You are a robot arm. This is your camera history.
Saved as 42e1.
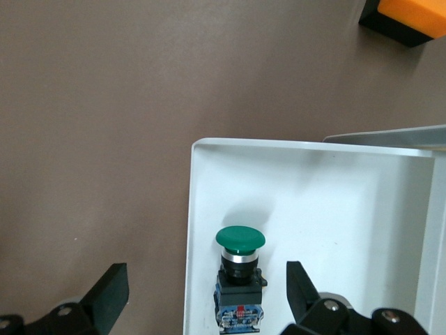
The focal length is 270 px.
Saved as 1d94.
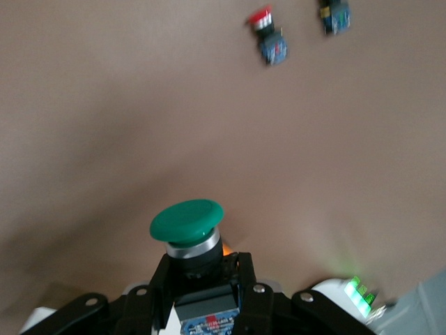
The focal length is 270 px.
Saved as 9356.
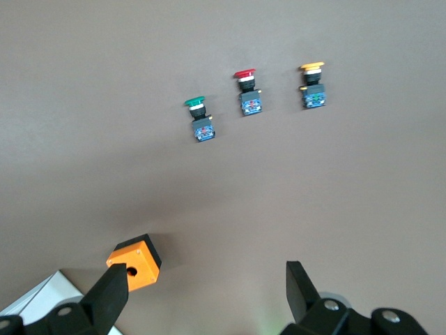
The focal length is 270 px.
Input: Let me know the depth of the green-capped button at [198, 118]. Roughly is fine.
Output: 49 cm.
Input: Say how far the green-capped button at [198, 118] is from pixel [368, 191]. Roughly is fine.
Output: 38 cm.
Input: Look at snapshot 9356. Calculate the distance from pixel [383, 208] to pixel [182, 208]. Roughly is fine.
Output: 43 cm.
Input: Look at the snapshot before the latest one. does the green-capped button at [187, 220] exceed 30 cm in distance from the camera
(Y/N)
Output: N.
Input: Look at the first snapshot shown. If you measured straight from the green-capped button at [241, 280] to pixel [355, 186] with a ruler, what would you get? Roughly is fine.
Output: 13 cm.
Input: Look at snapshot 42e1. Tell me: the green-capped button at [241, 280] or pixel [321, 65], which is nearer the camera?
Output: The green-capped button at [241, 280].
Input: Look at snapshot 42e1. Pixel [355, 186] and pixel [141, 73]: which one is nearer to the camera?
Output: Pixel [355, 186].
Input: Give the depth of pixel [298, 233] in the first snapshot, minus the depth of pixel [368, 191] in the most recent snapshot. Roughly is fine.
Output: -30 cm.
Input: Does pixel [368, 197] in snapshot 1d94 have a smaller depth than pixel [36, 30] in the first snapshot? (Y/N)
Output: N.
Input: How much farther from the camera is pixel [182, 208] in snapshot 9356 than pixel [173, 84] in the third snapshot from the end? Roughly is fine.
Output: 26 cm.
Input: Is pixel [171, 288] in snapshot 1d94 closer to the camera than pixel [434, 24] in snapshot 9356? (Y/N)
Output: Y.
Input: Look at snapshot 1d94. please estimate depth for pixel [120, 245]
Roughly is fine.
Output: 50 cm.
